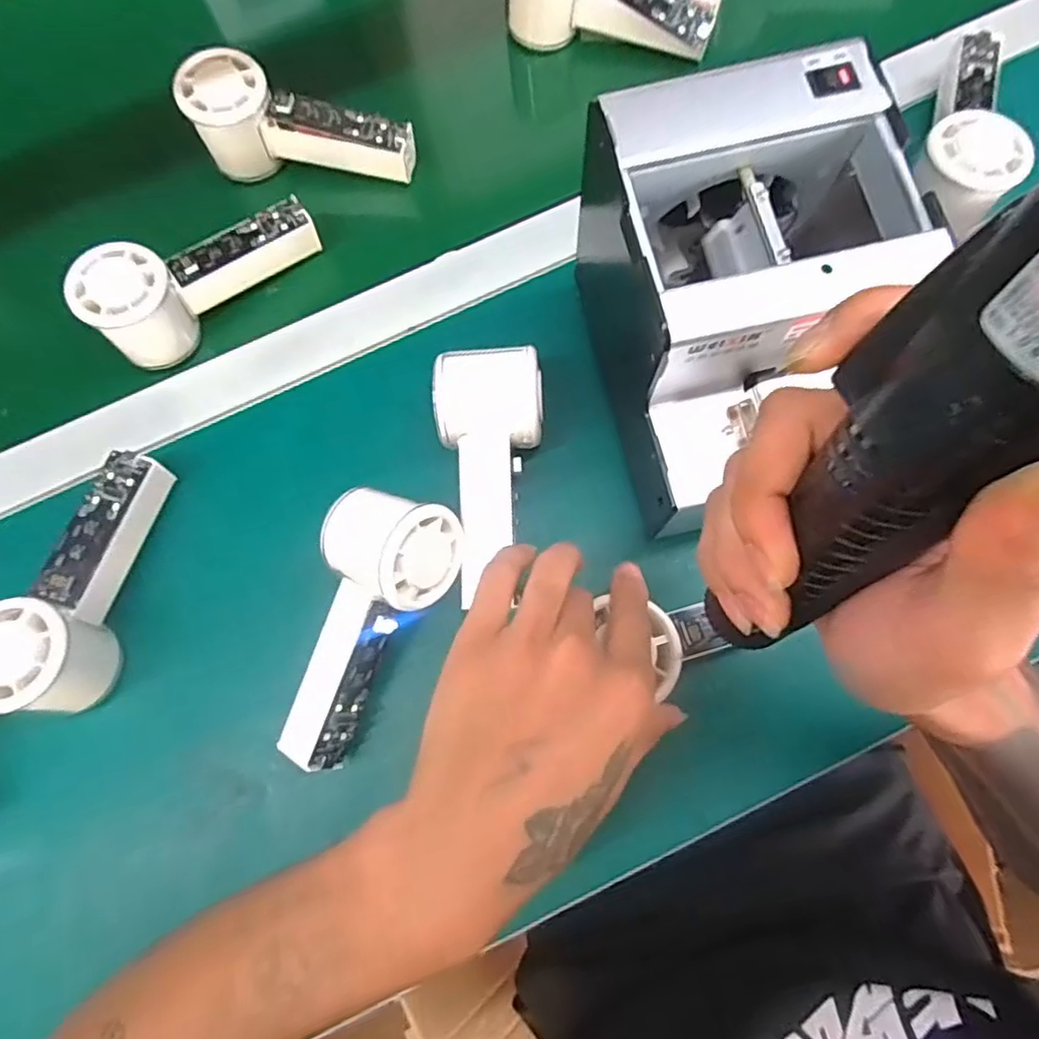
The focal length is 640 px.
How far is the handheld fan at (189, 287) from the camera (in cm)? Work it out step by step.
Opposite edges: (65, 305), (321, 241)
Physical size ≈ 17.0 cm
Size in the image = √((321 − 65)² + (305 − 241)²) = 264 px
Distance from the camera = focal length × physical size / size in the image = 640 × 17.0 / 264 = 41.2 cm
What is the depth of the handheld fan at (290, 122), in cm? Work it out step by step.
Opposite edges: (172, 79), (409, 183)
Physical size ≈ 17.6 cm
Size in the image = √((409 − 172)² + (183 − 79)²) = 259 px
Distance from the camera = focal length × physical size / size in the image = 640 × 17.6 / 259 = 43.5 cm
